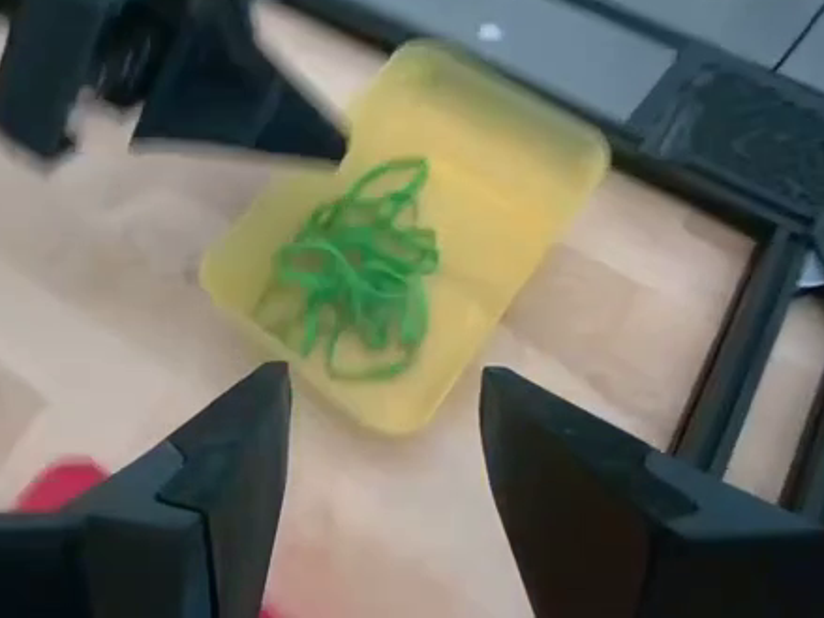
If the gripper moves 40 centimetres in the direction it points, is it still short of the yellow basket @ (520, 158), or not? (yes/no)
No.
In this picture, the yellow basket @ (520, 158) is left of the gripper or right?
right
